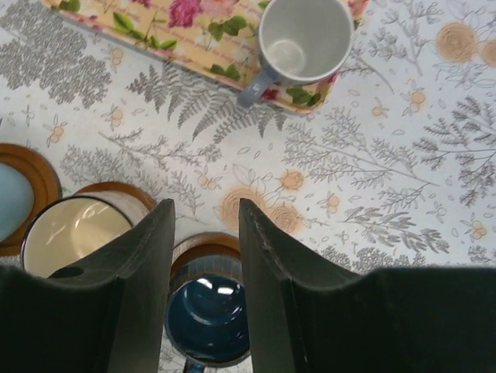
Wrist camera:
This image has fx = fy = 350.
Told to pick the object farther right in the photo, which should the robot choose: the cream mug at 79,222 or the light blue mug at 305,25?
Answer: the light blue mug
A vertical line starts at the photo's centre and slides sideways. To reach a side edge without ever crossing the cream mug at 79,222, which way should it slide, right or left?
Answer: right
